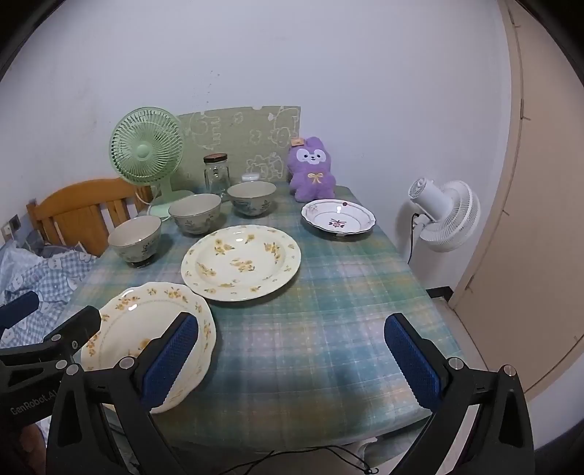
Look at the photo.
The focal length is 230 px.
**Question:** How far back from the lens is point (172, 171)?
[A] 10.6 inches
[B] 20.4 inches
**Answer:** [B] 20.4 inches

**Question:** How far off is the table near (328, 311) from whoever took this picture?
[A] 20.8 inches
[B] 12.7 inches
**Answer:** [B] 12.7 inches

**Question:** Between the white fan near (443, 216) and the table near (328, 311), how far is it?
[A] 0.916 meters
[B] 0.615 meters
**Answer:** [B] 0.615 meters

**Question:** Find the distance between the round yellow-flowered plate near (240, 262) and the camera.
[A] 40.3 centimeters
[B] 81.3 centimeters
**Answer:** [A] 40.3 centimeters

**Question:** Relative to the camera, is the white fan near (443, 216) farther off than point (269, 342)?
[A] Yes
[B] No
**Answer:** [A] Yes

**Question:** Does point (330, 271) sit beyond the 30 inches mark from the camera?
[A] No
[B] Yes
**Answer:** [A] No

